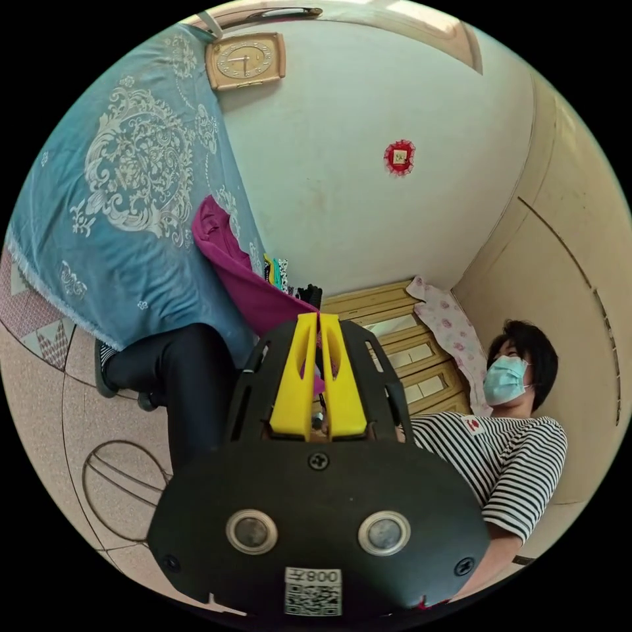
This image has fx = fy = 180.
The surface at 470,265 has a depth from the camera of 2.2m.
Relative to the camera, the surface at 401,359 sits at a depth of 1.7m.
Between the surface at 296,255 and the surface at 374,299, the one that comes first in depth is the surface at 296,255.
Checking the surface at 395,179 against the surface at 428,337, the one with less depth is the surface at 395,179.
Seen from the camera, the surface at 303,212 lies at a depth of 1.2m.
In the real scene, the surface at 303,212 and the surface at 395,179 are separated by 0.7m, point to point.
